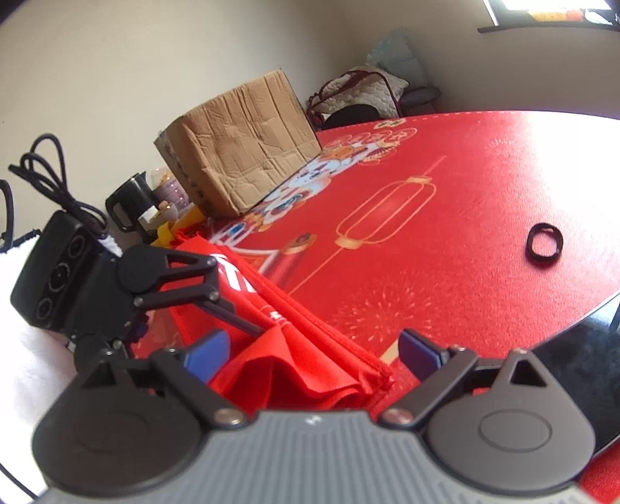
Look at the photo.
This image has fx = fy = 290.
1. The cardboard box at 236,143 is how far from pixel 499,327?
~55 cm
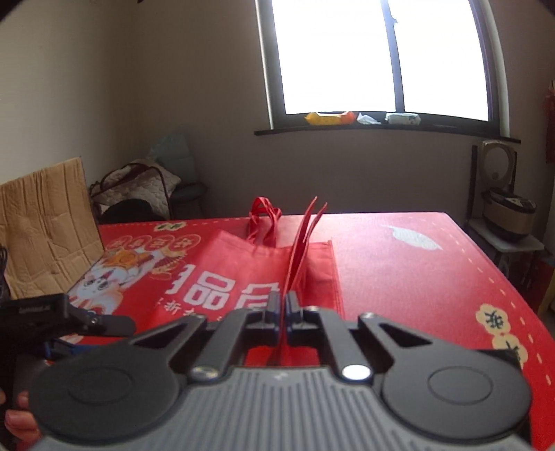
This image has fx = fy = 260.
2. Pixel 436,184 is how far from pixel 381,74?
~70 cm
